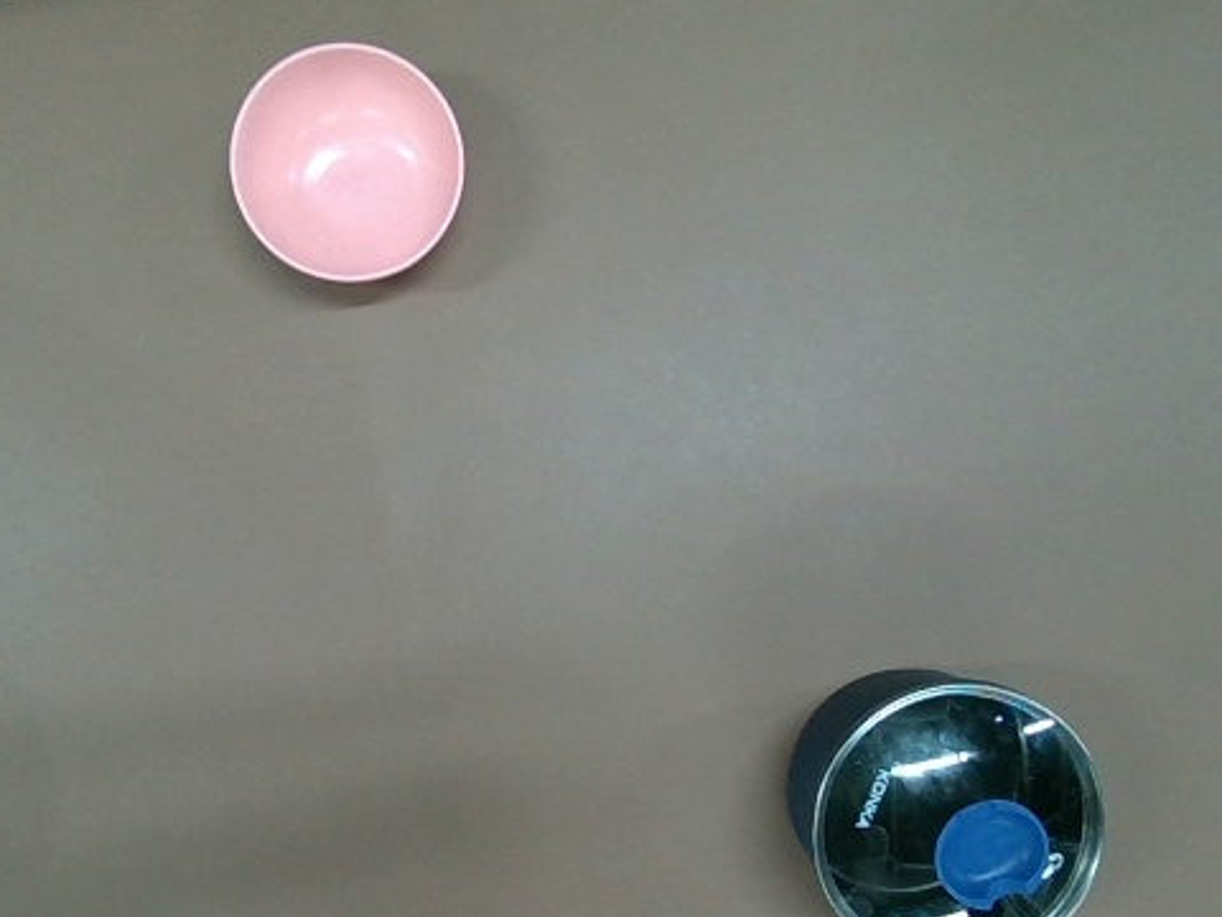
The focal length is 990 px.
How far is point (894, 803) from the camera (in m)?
0.558
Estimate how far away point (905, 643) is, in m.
0.645
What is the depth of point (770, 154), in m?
0.619
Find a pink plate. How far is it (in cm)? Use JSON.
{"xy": [347, 146], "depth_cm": 60.7}
